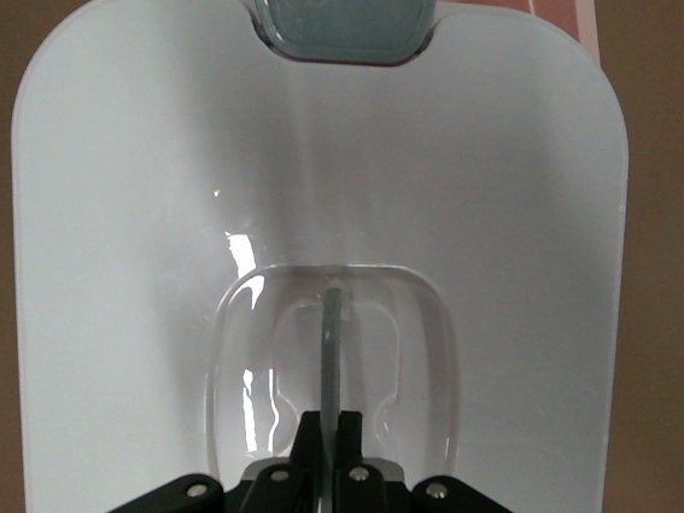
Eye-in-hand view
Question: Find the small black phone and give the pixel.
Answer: not found

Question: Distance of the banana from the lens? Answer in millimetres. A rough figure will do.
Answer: not found

